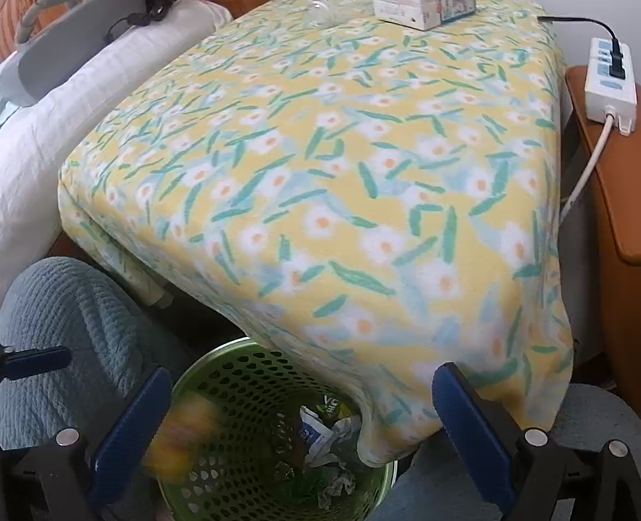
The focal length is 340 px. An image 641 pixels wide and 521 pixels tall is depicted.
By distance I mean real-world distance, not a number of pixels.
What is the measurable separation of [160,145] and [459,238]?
211mm

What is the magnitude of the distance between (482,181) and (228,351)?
31.2 centimetres

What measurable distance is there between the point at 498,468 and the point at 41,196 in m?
0.41

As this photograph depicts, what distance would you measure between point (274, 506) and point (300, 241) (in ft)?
1.57

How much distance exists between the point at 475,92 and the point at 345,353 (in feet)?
0.60

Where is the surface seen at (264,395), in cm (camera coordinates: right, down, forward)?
(-8.5, 20.7, 48.4)

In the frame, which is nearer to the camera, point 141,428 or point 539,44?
point 141,428

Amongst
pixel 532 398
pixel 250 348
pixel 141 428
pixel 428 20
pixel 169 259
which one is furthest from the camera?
pixel 250 348

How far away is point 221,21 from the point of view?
0.39 metres

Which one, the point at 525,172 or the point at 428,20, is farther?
the point at 428,20

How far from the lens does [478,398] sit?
0.281 feet

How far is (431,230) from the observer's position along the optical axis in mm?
139

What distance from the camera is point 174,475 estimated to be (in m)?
0.31

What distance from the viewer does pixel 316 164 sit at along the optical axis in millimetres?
173

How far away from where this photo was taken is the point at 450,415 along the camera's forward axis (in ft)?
0.32

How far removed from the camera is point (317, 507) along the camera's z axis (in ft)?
1.43

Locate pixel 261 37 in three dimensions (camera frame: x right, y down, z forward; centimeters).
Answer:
(-6.0, -24.5, 30.6)

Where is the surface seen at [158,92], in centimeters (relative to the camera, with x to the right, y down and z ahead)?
(-16.2, -17.3, 28.3)

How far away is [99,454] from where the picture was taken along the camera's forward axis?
0.06 m

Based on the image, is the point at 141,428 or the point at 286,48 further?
the point at 286,48

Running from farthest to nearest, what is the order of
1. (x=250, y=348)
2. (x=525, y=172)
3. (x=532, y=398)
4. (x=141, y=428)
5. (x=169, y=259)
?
1. (x=250, y=348)
2. (x=169, y=259)
3. (x=525, y=172)
4. (x=532, y=398)
5. (x=141, y=428)

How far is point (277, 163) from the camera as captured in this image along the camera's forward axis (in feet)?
0.59

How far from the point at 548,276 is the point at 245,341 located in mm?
304
